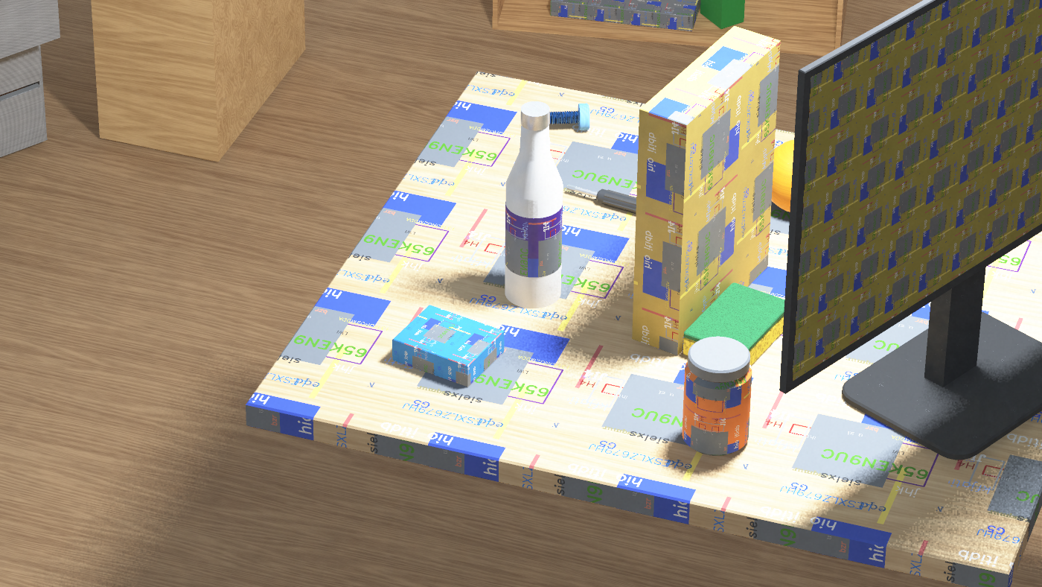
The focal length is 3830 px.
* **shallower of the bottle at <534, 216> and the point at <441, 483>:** the bottle at <534, 216>
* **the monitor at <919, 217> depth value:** 3.7 m
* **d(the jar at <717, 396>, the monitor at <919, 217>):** 0.3 m
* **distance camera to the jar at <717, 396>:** 3.8 m
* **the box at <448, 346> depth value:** 4.0 m
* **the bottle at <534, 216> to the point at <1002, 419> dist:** 0.5 m
